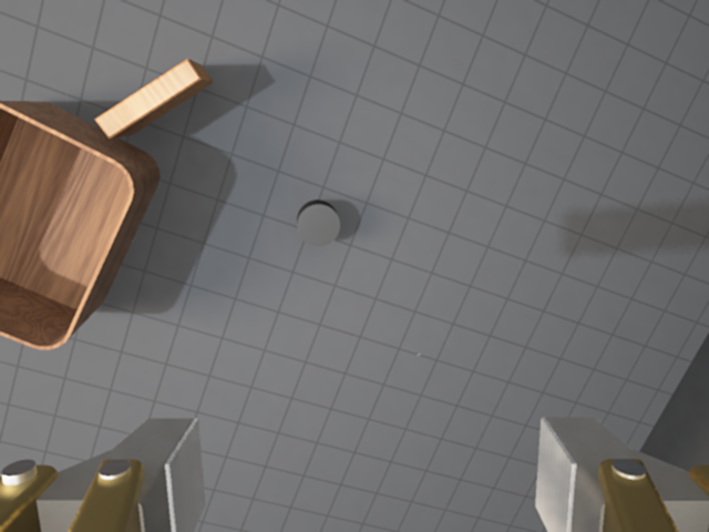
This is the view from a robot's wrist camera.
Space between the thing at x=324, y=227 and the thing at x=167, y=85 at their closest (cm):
8.1 centimetres
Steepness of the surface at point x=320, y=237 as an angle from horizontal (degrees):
0°
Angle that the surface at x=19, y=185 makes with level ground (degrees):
0°
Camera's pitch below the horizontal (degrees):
72°
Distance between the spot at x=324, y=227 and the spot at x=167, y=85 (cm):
10.6 centimetres
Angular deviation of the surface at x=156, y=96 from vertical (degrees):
89°
